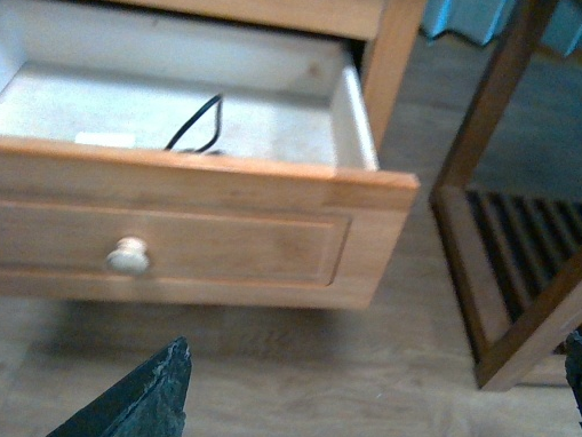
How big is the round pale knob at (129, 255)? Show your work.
Real span ≈ 2.3 cm
Edge pixels: (108, 255), (146, 255)
Apparent span = 146 - 108 = 38 px
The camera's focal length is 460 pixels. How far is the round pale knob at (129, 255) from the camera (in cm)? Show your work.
Depth = focal length * real span / apparent span = 460 * 2.3 / 38 = 27.8 cm
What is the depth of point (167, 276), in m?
0.332
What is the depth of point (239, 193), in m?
0.279
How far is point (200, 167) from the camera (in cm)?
26.2
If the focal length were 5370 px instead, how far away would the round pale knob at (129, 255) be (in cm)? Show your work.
Depth = focal length * real span / apparent span = 5370 * 2.3 / 38 = 325.0 cm
